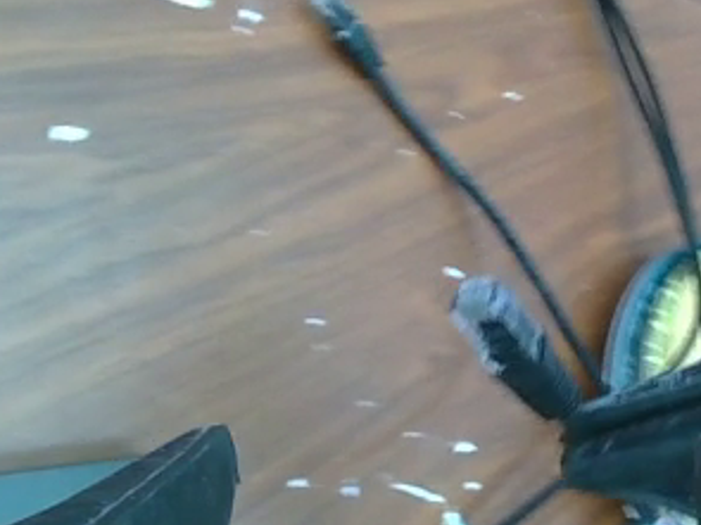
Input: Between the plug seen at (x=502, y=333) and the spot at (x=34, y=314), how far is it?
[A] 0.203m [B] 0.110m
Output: A
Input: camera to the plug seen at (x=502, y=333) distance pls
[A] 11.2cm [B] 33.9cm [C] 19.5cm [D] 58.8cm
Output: C
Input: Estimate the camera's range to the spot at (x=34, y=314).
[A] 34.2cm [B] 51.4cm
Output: A
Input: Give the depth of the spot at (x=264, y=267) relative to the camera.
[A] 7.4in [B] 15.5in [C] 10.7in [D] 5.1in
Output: B
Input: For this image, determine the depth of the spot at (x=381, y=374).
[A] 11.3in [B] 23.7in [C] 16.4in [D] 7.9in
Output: C
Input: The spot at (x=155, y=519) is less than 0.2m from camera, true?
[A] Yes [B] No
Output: A
